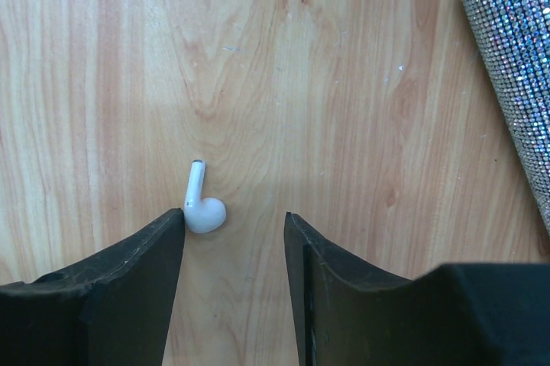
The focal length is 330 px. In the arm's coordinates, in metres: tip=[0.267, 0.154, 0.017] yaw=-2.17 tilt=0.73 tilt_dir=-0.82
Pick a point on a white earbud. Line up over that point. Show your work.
White earbud: pixel (205, 211)
Going straight down, the gripper lands at: (230, 216)
Gap right in the picture ≈ -0.013 m
Gap up in the picture ≈ 0.005 m
Picture right, in the arm's axes = (cos(yaw), sin(yaw)) = (cos(-2.17), sin(-2.17)) = (-0.564, -0.826)
Picture up, in the arm's axes = (-sin(yaw), cos(yaw)) = (0.826, -0.564)
Move = gap right × picture right + gap up × picture up = -0.013 × (-0.564, -0.826) + 0.005 × (0.826, -0.564) = (0.011, 0.008) m
Goal = tip + move = (0.267, 0.154) + (0.011, 0.008) = (0.278, 0.162) m
Length of the move = √(0.011² + 0.008²) = 0.014 m
Lined up already (within 0.02 m)? 0.014 < 0.02, so yes
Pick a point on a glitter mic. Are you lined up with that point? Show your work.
Glitter mic: pixel (522, 30)
Going straight down, the gripper lands at: (230, 216)
Gap right in the picture ≈ 0.113 m
Gap up in the picture ≈ 0.079 m
Picture right, in the arm's axes = (cos(yaw), sin(yaw)) = (cos(-2.17), sin(-2.17)) = (-0.564, -0.826)
Picture up, in the arm's axes = (-sin(yaw), cos(yaw)) = (0.826, -0.564)
Move = gap right × picture right + gap up × picture up = 0.113 × (-0.564, -0.826) + 0.079 × (0.826, -0.564) = (0.002, -0.138) m
Goal = tip + move = (0.267, 0.154) + (0.002, -0.138) = (0.269, 0.016) m
Length of the move = √(0.002² + (-0.138)²) = 0.138 m
Lined up (within 0.02 m)? 0.138 ≥ 0.02, so no
